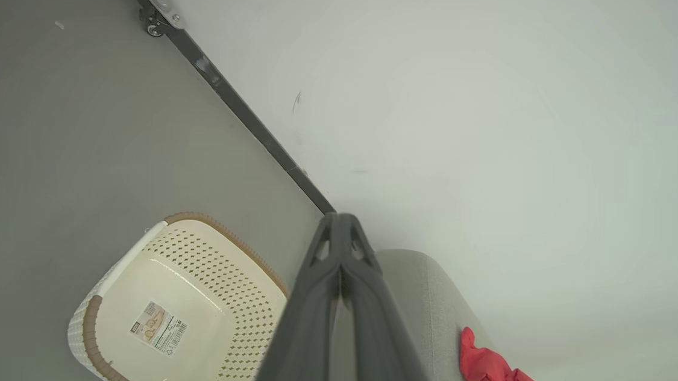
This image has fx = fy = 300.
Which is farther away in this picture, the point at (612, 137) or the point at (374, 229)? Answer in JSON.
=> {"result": "point at (374, 229)"}
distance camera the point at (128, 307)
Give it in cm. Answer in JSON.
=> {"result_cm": 47.8}
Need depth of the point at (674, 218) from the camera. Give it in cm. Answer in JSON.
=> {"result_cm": 80.6}
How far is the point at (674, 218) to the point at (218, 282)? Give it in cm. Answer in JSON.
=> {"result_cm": 123.0}
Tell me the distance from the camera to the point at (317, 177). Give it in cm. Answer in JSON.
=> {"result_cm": 96.6}
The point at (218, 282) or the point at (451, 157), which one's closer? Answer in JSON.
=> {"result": "point at (218, 282)"}
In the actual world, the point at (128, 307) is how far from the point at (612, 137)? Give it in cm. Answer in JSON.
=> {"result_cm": 109.4}
